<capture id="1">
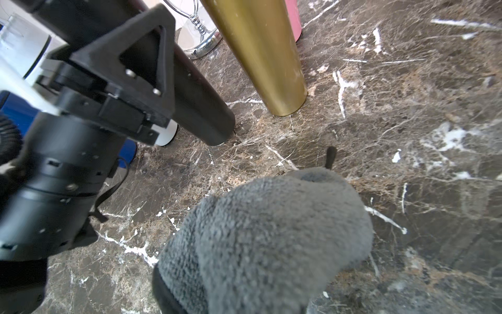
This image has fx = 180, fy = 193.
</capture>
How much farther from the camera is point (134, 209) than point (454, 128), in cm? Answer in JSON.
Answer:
{"result_cm": 17.5}
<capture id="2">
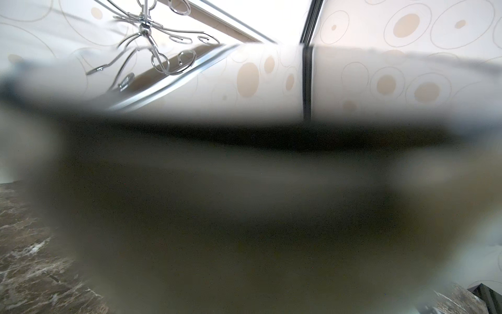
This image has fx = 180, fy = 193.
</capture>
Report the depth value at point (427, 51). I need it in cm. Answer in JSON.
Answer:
{"result_cm": 48.0}
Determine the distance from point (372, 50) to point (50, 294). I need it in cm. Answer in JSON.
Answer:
{"result_cm": 87.7}
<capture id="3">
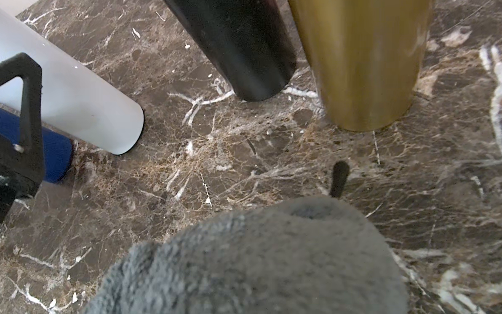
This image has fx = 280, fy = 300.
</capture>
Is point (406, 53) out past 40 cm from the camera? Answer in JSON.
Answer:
{"result": false}
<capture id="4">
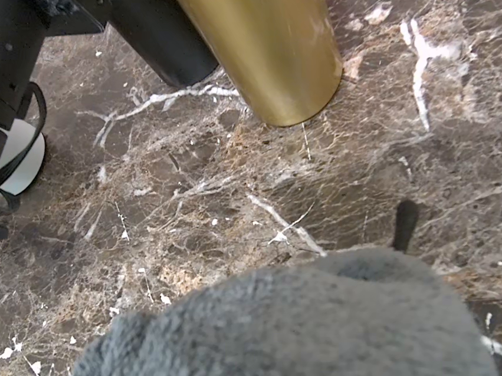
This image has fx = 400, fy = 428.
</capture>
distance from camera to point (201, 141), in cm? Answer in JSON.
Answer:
{"result_cm": 28.2}
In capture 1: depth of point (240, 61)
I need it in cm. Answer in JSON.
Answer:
{"result_cm": 18.9}
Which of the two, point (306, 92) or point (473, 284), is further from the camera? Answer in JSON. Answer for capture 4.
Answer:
{"result": "point (306, 92)"}
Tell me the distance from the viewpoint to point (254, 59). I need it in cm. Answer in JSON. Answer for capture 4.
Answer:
{"result_cm": 20.7}
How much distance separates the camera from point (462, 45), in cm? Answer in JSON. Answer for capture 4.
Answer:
{"result_cm": 23.4}
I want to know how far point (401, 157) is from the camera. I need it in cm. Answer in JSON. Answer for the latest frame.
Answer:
{"result_cm": 22.4}
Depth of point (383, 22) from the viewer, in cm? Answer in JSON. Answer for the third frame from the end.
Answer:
{"result_cm": 54.5}
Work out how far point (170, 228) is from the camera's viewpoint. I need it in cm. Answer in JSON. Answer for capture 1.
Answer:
{"result_cm": 28.8}
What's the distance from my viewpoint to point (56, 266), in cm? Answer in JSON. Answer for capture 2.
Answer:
{"result_cm": 23.0}
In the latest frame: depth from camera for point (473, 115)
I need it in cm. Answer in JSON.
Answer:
{"result_cm": 21.8}
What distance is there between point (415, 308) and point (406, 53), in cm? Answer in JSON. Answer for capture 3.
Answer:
{"result_cm": 13.8}
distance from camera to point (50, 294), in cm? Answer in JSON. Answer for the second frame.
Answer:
{"result_cm": 20.6}
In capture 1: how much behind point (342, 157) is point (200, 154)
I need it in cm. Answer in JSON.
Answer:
{"result_cm": 10.4}
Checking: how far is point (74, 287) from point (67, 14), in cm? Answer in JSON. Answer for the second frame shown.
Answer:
{"result_cm": 42.6}
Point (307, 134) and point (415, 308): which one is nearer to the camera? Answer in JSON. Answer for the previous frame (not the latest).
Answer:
{"result": "point (415, 308)"}
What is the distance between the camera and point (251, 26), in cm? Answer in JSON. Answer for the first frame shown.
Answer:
{"result_cm": 14.5}
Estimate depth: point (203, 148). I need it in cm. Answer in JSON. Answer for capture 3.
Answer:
{"result_cm": 27.8}
